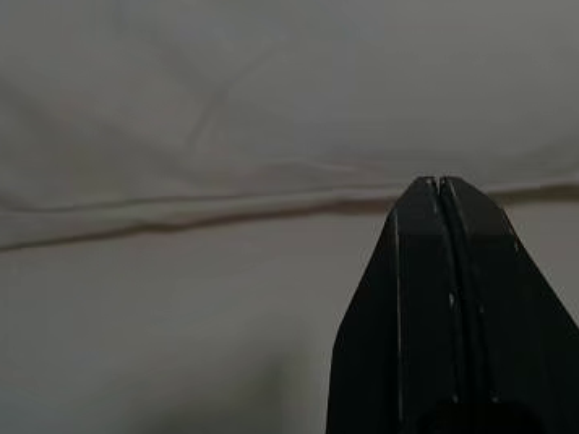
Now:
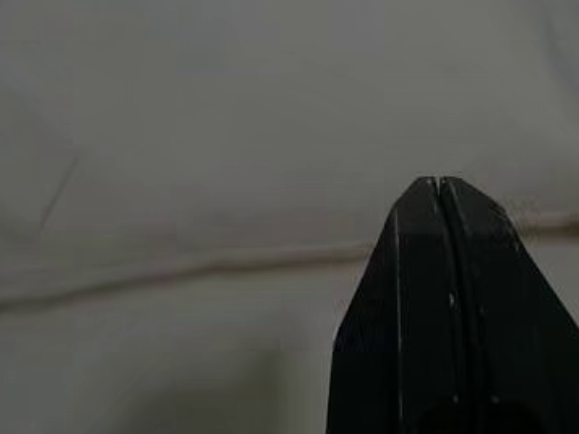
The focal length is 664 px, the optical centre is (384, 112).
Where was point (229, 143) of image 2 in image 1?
[362, 83]
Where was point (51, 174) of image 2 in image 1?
[202, 102]
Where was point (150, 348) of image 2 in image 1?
[274, 273]
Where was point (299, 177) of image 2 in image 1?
[423, 119]
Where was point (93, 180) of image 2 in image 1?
[239, 111]
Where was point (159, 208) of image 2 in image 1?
[296, 140]
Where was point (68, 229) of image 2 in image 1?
[213, 155]
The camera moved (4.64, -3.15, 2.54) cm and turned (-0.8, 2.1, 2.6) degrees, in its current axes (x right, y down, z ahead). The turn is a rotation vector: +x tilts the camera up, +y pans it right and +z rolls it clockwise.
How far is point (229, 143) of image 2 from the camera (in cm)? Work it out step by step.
In image 1: (362, 83)
Lens distortion: small
With the camera's turn undone = (362, 83) rotated by (0.8, -2.1, -2.6) degrees = (336, 75)
Disparity in x = 336 − 229 = 107 px
Pixels from centre = 336 − 384 = -48 px
Depth = (focal length × move right − pixels from centre × move ahead) / disparity = (664 × 4.64 − (-48) × 2.54) / 107 = (3080.96 − (-121.92)) / 107 = 3202.88 / 107 = 29.9 cm
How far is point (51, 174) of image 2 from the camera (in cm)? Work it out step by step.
In image 1: (202, 102)
Lens distortion: small
With the camera's turn undone = (202, 102) rotated by (0.8, -2.1, -2.6) degrees = (175, 101)
Disparity in x = 175 − 51 = 124 px
Pixels from centre = 175 − 384 = -209 px
Depth = (focal length × move right − pixels from centre × move ahead) / disparity = (664 × 4.64 − (-209) × 2.54) / 124 = (3080.96 − (-530.86)) / 124 = 3611.82 / 124 = 29.1 cm
